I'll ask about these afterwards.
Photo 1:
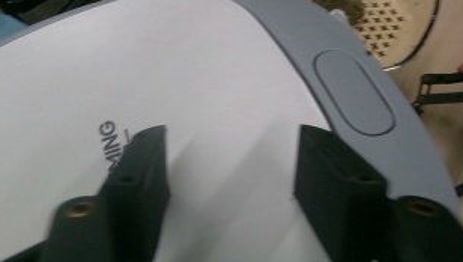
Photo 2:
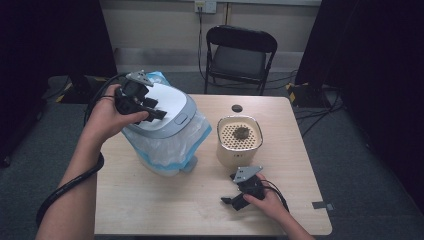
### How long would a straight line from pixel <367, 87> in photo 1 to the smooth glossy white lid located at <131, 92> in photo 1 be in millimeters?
95 mm.

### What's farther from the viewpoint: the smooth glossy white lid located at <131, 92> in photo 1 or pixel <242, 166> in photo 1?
The smooth glossy white lid located at <131, 92> in photo 1.

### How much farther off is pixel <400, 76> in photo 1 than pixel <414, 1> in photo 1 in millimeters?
96 mm.

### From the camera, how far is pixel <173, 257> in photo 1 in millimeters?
91 mm.

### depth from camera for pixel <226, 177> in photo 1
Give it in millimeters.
101 mm.

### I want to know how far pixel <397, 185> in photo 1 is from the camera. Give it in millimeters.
108 mm.

